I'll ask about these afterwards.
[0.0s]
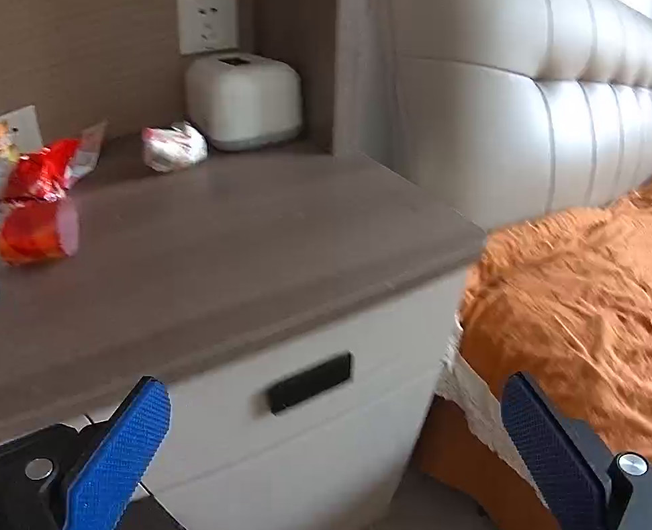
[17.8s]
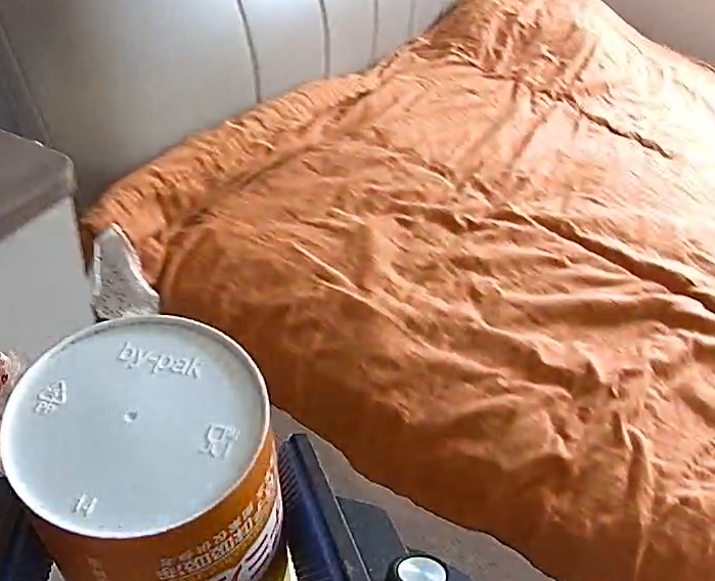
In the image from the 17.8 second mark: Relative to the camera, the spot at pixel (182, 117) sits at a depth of 27.8 inches.
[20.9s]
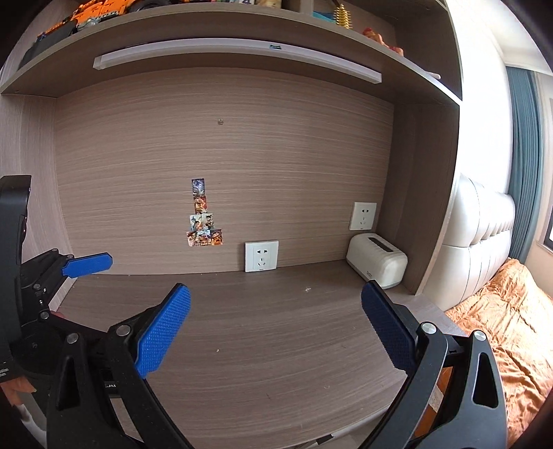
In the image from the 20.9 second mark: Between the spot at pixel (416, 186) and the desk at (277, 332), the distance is 18.7 inches.
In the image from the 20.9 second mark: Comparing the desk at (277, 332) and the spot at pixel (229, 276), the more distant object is the spot at pixel (229, 276).
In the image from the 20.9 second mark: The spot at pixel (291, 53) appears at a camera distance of 9.4 inches.
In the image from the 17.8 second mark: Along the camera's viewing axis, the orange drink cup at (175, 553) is 2.9 inches out.
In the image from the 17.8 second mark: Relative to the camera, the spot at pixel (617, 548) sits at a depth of 20.8 inches.
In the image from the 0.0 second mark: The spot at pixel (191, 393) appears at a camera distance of 9.9 inches.
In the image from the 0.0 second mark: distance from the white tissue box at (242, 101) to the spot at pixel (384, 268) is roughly 10.0 inches
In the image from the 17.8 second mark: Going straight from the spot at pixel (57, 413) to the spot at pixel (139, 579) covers 1.0 inches.
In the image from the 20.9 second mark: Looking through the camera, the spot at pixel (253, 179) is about 18.1 inches away.
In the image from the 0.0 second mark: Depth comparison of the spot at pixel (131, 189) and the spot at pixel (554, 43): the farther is the spot at pixel (554, 43).
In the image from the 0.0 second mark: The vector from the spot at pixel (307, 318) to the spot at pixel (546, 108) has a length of 25.4 inches.
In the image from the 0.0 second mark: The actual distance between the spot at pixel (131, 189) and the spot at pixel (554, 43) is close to 28.0 inches.
